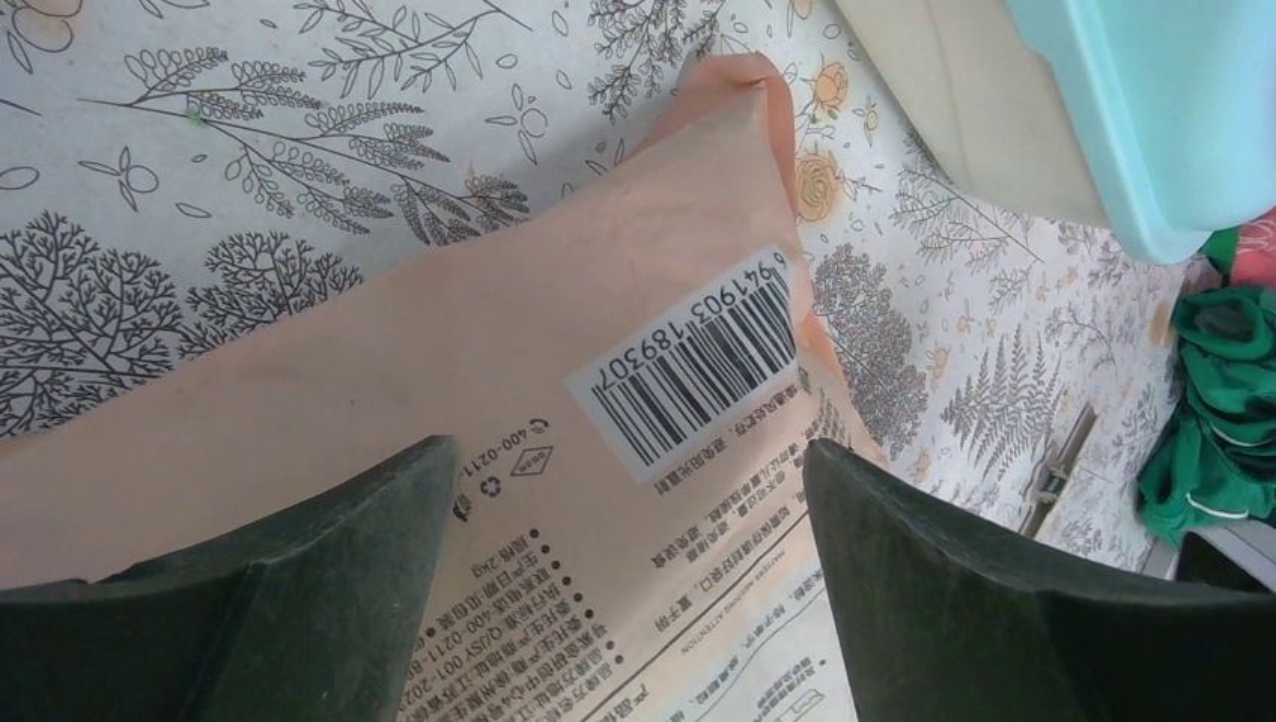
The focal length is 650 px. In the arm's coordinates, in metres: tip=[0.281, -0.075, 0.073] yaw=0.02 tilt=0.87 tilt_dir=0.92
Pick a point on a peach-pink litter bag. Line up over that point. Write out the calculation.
Peach-pink litter bag: pixel (599, 342)
Where the gripper would land: (611, 439)
Gap right in the picture ≈ 0.002 m
Gap up in the picture ≈ 0.022 m
Picture right, in the arm's axes = (cos(yaw), sin(yaw)) = (cos(0.02), sin(0.02)) = (1.000, 0.020)
Picture up, in the arm's axes = (-sin(yaw), cos(yaw)) = (-0.020, 1.000)
Move = gap right × picture right + gap up × picture up = 0.002 × (1.000, 0.020) + 0.022 × (-0.020, 1.000) = (0.002, 0.022) m
Target = tip + move = (0.281, -0.075) + (0.002, 0.022) = (0.283, -0.053) m
Distance to move = √(0.002² + 0.022²) = 0.022 m
Lined up to begin with (within 0.02 m)? 0.022 ≥ 0.02, so no
